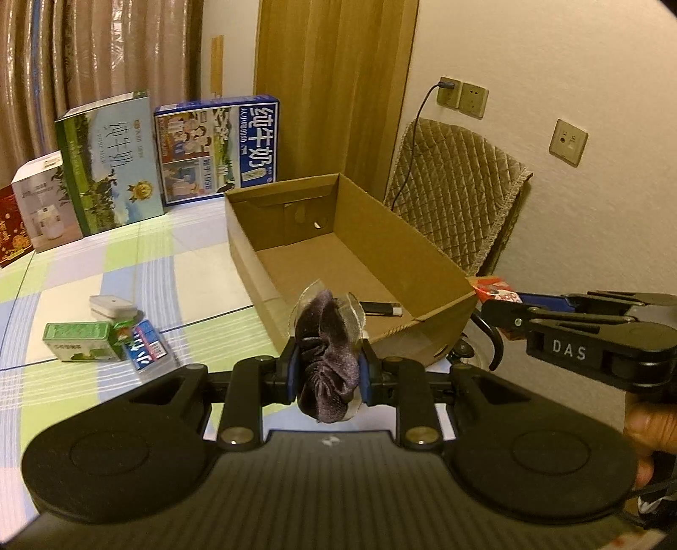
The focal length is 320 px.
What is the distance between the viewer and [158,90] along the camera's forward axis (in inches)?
45.41

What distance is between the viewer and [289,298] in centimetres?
47.9

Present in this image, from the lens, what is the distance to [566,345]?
0.121 meters

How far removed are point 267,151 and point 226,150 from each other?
0.098m

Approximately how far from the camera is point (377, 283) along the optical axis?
1.722 feet

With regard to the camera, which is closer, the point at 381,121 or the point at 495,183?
the point at 495,183

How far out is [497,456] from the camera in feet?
0.158

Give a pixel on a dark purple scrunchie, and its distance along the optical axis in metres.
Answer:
(328, 343), 0.132 metres

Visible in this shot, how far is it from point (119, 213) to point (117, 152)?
13.8cm

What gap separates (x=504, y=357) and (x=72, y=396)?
1.047 m

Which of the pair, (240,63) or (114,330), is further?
(240,63)

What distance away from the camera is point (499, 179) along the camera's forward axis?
664mm

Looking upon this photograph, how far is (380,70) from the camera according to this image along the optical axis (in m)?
0.812

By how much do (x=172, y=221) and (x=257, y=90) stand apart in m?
0.379

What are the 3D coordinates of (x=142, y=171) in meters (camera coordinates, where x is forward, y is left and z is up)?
(0.544, 0.383, 0.197)

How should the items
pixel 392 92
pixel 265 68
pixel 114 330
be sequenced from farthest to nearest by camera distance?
pixel 392 92
pixel 265 68
pixel 114 330

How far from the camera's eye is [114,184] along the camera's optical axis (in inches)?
20.51

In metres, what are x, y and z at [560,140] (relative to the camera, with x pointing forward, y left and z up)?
(0.546, -0.533, 0.295)

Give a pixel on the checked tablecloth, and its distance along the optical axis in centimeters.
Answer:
[169,262], 51.5 centimeters
